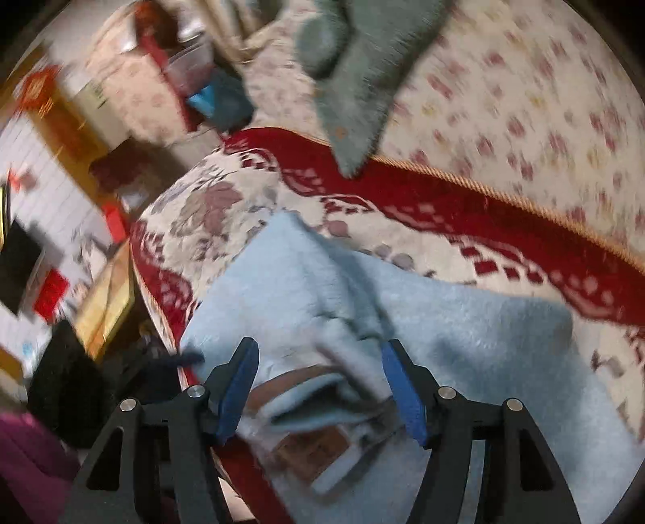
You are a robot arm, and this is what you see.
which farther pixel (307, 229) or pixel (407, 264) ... Pixel (407, 264)
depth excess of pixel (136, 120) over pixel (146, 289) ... 20.2 in
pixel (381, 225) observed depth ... 13.2 in
